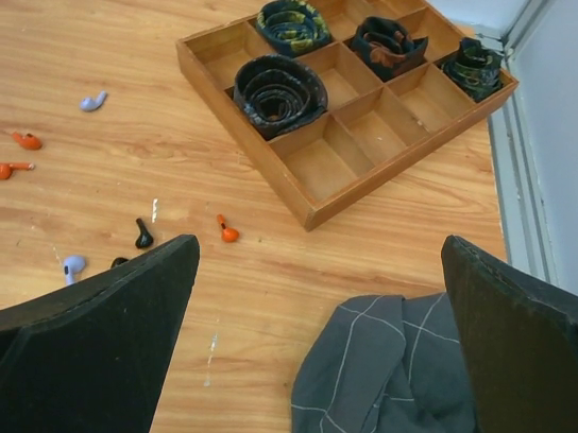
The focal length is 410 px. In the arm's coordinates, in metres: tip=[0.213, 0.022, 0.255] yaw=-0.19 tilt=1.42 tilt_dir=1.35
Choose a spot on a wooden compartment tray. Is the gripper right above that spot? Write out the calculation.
Wooden compartment tray: at (378, 126)
Spot straight below the gripper: (272, 361)
Gap right in the image ≈ 0.108 m
Gap up in the image ≈ 0.276 m
Image right, in the arm's axes = (cos(yaw), sin(yaw)) = (cos(-0.19), sin(-0.19)) = (0.982, -0.189)
Image up, in the arm's axes = (-sin(yaw), cos(yaw)) = (0.189, 0.982)
Move = gap right × image right + gap up × image up = 0.108 × (0.982, -0.189) + 0.276 × (0.189, 0.982) = (0.158, 0.251) m
Goal = tip + move = (0.213, 0.022) + (0.158, 0.251) = (0.371, 0.273) m
Distance to move = √(0.158² + 0.251²) = 0.297 m
Lined up (within 0.02 m)? 0.297 ≥ 0.02, so no
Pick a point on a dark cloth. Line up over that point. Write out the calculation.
Dark cloth: at (384, 44)
Spot straight below the gripper: (272, 361)
Gap right in the image ≈ 0.108 m
Gap up in the image ≈ 0.378 m
Image right, in the arm's axes = (cos(yaw), sin(yaw)) = (cos(-0.19), sin(-0.19)) = (0.982, -0.189)
Image up, in the arm's axes = (-sin(yaw), cos(yaw)) = (0.189, 0.982)
Move = gap right × image right + gap up × image up = 0.108 × (0.982, -0.189) + 0.378 × (0.189, 0.982) = (0.177, 0.351) m
Goal = tip + move = (0.213, 0.022) + (0.177, 0.351) = (0.390, 0.373) m
Distance to move = √(0.177² + 0.351²) = 0.393 m
Lined up before moving (within 0.02 m)? 0.393 ≥ 0.02, so no
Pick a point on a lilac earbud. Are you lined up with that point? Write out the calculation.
Lilac earbud: at (74, 263)
Spot straight below the gripper: (272, 361)
Gap right in the image ≈ -0.179 m
Gap up in the image ≈ 0.072 m
Image right, in the arm's axes = (cos(yaw), sin(yaw)) = (cos(-0.19), sin(-0.19)) = (0.982, -0.189)
Image up, in the arm's axes = (-sin(yaw), cos(yaw)) = (0.189, 0.982)
Move = gap right × image right + gap up × image up = -0.179 × (0.982, -0.189) + 0.072 × (0.189, 0.982) = (-0.162, 0.105) m
Goal = tip + move = (0.213, 0.022) + (-0.162, 0.105) = (0.051, 0.127) m
Distance to move = √((-0.162)² + 0.105²) = 0.193 m
Lined up (within 0.02 m)? 0.193 ≥ 0.02, so no
